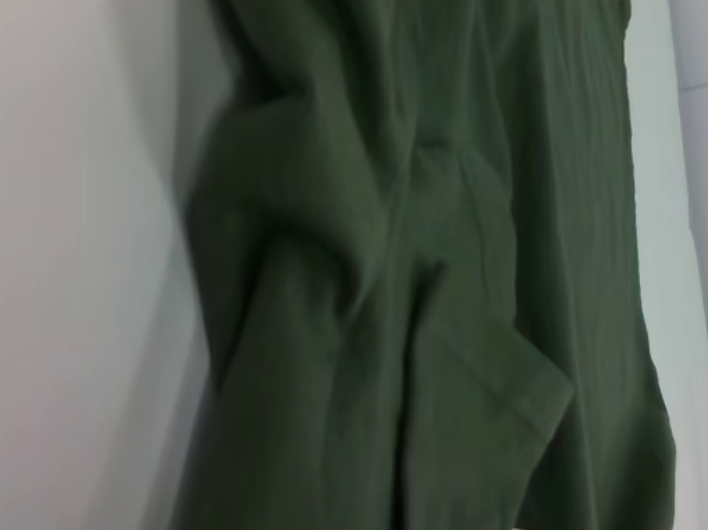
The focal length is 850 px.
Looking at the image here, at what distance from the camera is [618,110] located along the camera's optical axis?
57.1cm

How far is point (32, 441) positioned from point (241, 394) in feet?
0.14

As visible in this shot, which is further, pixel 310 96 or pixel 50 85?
pixel 310 96

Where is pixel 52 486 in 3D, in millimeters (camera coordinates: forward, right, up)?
(126, -44, -32)

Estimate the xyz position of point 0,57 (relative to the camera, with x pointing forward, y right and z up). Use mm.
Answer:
(130, -53, 31)

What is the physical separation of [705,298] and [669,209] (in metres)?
0.17

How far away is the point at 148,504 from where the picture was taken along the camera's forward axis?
142 millimetres

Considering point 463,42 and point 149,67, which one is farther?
point 463,42

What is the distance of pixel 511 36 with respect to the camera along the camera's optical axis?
1.147 feet

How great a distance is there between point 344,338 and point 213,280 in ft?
0.10

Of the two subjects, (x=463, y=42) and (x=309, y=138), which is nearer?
(x=309, y=138)

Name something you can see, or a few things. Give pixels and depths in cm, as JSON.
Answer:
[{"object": "sleeve hem", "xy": [516, 395], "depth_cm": 25.9}]

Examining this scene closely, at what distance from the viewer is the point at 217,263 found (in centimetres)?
16.7

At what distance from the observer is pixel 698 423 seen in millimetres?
694

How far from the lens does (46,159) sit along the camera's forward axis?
5.30 inches

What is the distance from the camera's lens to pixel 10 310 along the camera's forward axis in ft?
0.41

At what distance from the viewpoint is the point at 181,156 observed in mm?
164

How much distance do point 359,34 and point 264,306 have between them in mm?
62
